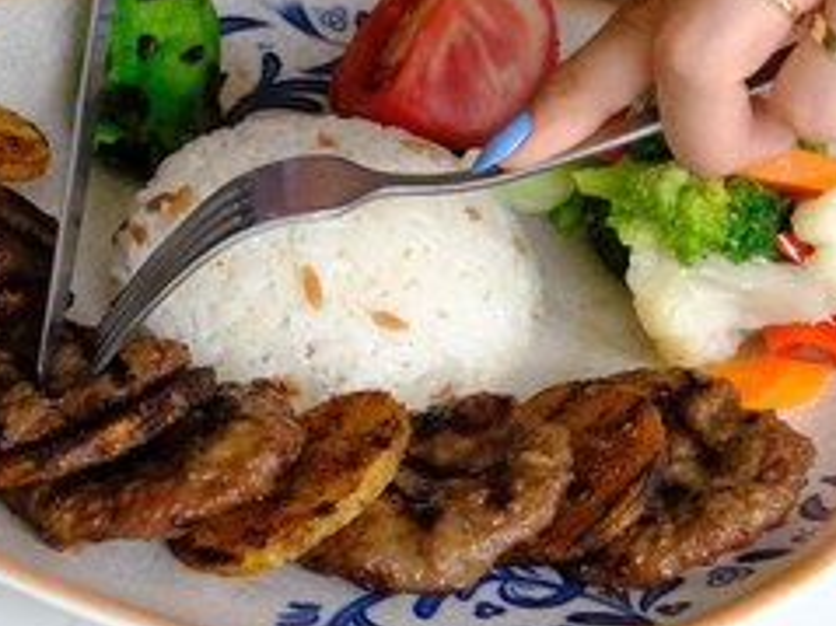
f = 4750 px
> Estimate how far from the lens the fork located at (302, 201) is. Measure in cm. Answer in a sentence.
From where the picture was taken, the fork located at (302, 201) is about 97.2 centimetres away.
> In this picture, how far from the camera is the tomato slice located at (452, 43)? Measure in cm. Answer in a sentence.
In camera coordinates, the tomato slice located at (452, 43) has a depth of 104.5 centimetres.
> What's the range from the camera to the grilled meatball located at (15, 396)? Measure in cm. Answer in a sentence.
Looking through the camera, the grilled meatball located at (15, 396) is about 93.4 centimetres away.
